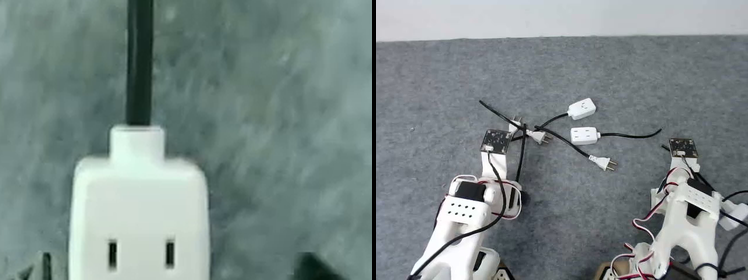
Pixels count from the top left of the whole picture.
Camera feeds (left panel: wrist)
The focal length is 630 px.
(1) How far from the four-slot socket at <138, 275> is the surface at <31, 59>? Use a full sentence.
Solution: Between the surface at <31, 59> and the four-slot socket at <138, 275>, the distance is 5.6cm.
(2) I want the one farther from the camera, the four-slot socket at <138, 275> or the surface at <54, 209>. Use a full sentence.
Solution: As for the four-slot socket at <138, 275> and the surface at <54, 209>, the farther away is the surface at <54, 209>.
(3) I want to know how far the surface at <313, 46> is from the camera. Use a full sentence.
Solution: From where the picture was taken, the surface at <313, 46> is about 15.3cm away.
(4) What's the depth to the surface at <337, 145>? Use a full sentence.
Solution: The surface at <337, 145> sits 15.6cm from the camera.
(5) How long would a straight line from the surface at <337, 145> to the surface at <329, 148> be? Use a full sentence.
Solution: The direct distance between the surface at <337, 145> and the surface at <329, 148> works out to 0.2cm.
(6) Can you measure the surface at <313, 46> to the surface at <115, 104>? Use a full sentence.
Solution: The surface at <313, 46> and the surface at <115, 104> are 4.9cm apart.
